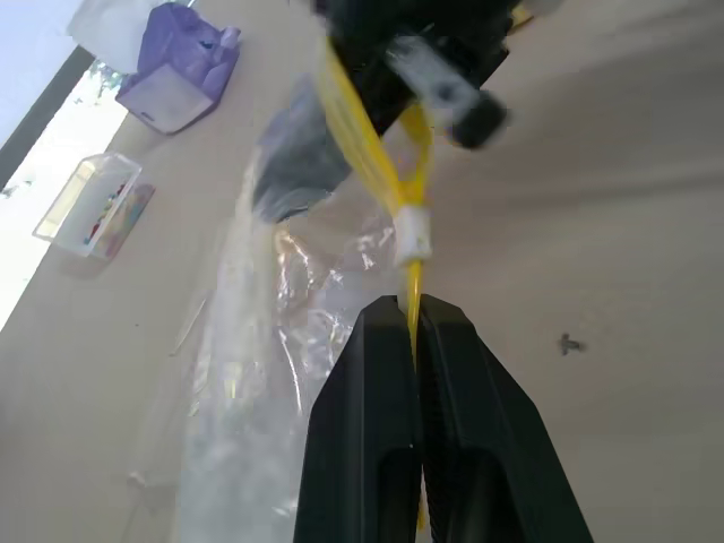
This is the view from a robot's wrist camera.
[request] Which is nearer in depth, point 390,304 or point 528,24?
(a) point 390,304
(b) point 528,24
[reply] a
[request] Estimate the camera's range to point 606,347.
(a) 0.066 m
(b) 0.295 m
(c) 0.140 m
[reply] c
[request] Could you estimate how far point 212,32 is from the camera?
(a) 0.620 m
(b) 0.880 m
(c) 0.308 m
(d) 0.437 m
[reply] d
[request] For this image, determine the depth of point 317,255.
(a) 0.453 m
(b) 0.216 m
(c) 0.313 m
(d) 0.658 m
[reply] b
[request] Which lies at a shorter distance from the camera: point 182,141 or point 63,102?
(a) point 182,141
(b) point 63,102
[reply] a
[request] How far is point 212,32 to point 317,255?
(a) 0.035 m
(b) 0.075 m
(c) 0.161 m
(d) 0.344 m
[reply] d
